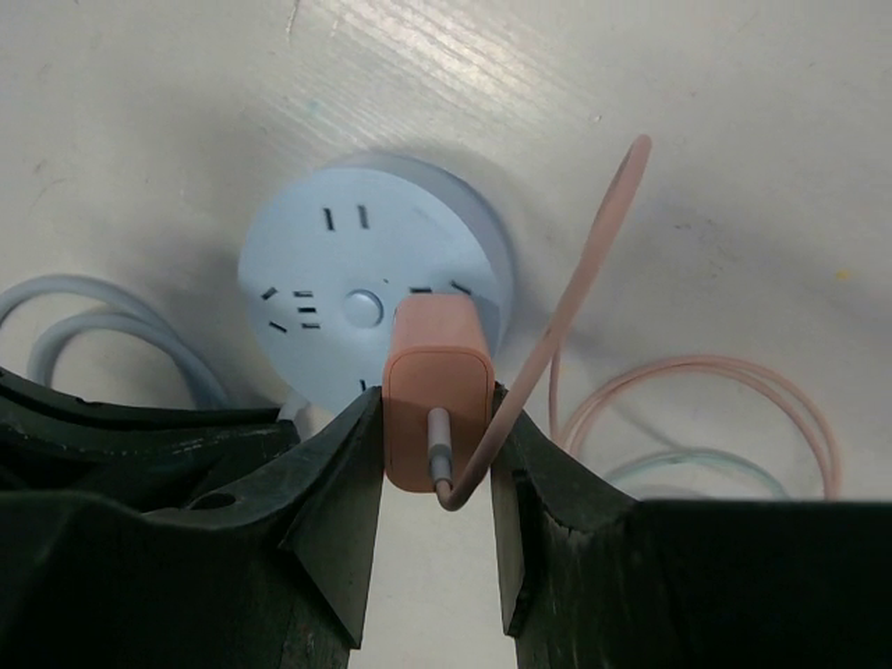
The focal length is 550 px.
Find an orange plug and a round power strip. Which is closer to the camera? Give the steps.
Orange plug: at (438, 368), depth ~ 13.5 cm
Round power strip: at (377, 229), depth ~ 18.3 cm
Compare the depths: 13.5 < 18.3
Answer: orange plug
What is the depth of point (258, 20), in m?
0.20
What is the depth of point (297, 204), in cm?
18.6
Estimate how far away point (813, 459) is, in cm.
22.5
